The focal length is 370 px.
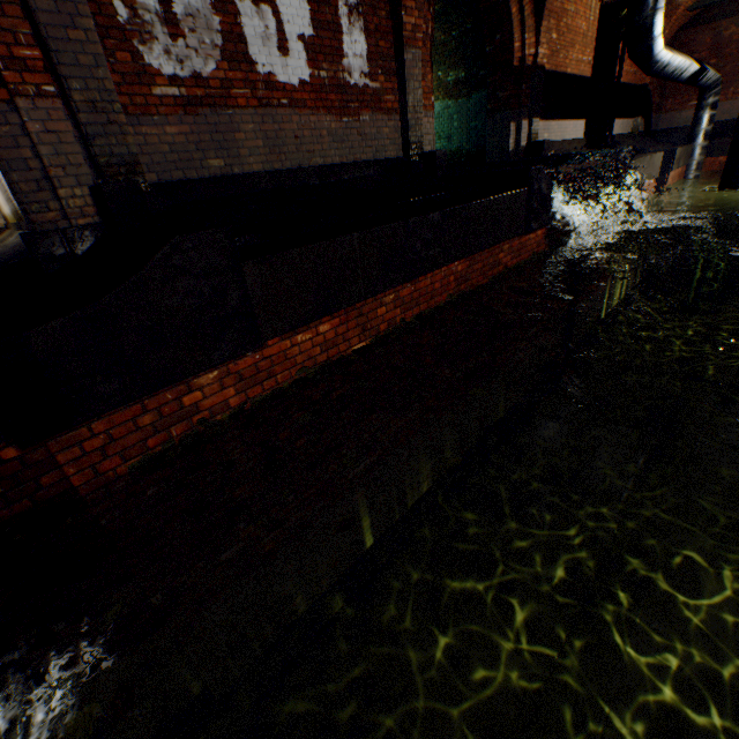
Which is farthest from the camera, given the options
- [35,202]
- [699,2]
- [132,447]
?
[699,2]

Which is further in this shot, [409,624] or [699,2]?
[699,2]

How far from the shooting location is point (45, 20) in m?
3.26

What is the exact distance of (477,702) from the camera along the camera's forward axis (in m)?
4.29

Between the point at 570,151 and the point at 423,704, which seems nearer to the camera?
the point at 423,704

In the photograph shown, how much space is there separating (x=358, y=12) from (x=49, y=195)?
5.09m

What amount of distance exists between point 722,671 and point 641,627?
833 mm

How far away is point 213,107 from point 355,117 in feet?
7.85

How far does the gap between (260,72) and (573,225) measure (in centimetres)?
700

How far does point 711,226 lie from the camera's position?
446 inches

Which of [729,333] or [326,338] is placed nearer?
[326,338]

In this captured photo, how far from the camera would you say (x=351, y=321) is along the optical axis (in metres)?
3.99

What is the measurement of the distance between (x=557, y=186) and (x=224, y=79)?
18.0 feet

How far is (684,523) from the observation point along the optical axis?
609cm

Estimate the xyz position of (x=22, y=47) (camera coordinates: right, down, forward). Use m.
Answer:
(-3.08, -2.85, 3.28)

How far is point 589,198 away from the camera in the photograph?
8.10 metres

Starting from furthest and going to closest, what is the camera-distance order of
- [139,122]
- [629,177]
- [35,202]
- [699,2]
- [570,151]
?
[699,2], [570,151], [629,177], [139,122], [35,202]

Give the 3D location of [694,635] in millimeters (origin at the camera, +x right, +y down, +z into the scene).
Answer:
(4275, 3500, 4859)

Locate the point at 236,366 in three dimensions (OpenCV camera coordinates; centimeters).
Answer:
(-114, -2, 317)

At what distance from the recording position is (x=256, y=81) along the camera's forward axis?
480 centimetres

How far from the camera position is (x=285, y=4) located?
4.81 m

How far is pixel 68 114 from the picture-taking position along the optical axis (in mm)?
3656

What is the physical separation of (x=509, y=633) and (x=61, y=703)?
4.80 metres
